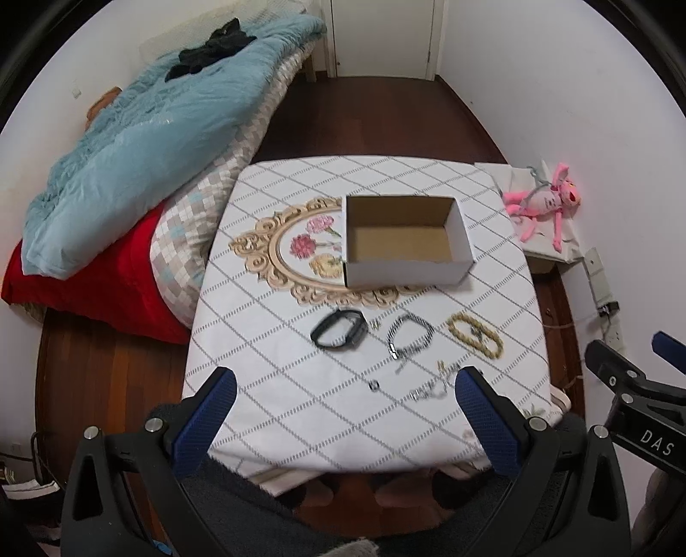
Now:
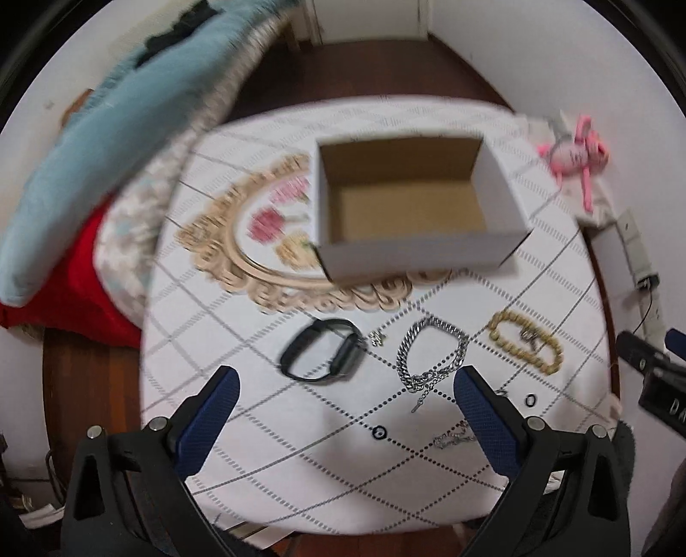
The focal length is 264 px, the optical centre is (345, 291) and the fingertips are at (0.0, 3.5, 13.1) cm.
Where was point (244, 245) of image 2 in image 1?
[285, 257]
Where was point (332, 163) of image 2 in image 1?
[353, 209]
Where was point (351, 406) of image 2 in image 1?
[356, 366]
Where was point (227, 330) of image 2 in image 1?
[271, 314]
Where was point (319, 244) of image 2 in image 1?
[346, 260]
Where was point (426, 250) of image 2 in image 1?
[410, 271]
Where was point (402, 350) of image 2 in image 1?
[390, 333]
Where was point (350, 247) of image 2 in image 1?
[362, 265]
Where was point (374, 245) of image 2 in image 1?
[377, 266]
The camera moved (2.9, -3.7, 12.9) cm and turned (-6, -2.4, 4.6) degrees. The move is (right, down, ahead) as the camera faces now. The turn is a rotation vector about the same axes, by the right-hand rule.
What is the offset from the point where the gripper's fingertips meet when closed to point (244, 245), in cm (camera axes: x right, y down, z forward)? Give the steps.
Same point in image 1: (285, 257)
Lens distortion: too large to triangulate
Depth ~ 26.9 cm
Right of the camera ~ -11.0 cm
Down from the camera ~ -5.0 cm
From the fingertips = (right, down, depth) - fingertips = (-11.0, -5.0, 26.9) - (0.0, 3.5, 13.1) = (-11.0, -8.5, 13.8) cm
Would the fingertips close on that exact spot? no
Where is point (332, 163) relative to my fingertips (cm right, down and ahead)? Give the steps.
Same point in image 1: (353, 209)
Lens distortion: small
With the camera's turn undone = (353, 209) rotated by (6, 2.4, -4.6) degrees = (357, 177)
Disparity in x = 357 - 332 = 25 px
Pixels from centre = 357 - 345 = 12 px
Depth = (focal length * move right - pixels from centre * move ahead) / disparity = (264 * 2.9 - 12 * 12.9) / 25 = (765.6 - 154.8) / 25 = 610.8 / 25 = 24.4 cm
Right of the camera ~ -1.3 cm
Down from the camera ~ -13.0 cm
From the fingertips = (right, down, depth) - fingertips = (-1.3, -13.0, 24.4) - (0.0, 3.5, 13.1) = (-1.3, -16.5, 11.3) cm
Would the fingertips close on that exact spot? no
